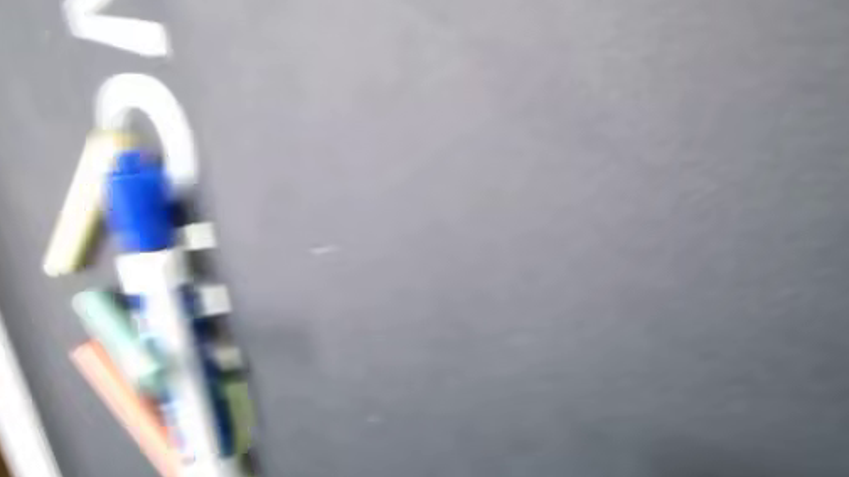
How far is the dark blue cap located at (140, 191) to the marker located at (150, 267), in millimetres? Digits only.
22

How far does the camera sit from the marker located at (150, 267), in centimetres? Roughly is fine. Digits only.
17

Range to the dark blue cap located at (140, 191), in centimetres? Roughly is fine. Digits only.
16

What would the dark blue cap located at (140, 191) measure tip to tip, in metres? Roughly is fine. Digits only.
0.03

